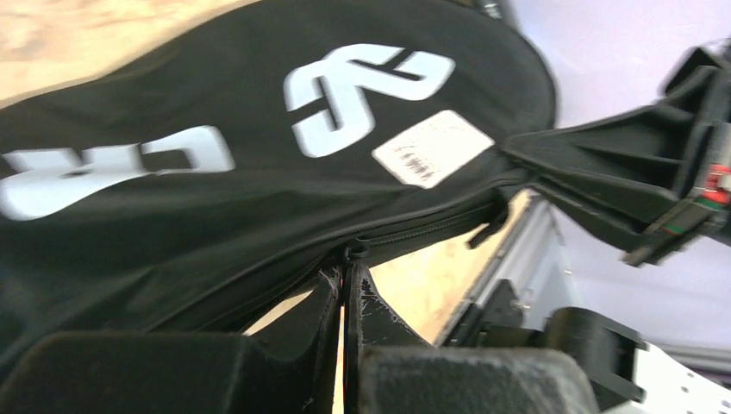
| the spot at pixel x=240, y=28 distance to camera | 255 mm |
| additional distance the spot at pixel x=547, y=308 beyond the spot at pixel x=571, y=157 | 380 mm |
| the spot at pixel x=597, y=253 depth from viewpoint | 600 mm |
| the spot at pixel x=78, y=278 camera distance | 176 mm |
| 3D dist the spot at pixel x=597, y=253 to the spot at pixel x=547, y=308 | 129 mm |
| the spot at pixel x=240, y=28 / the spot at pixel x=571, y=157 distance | 227 mm |
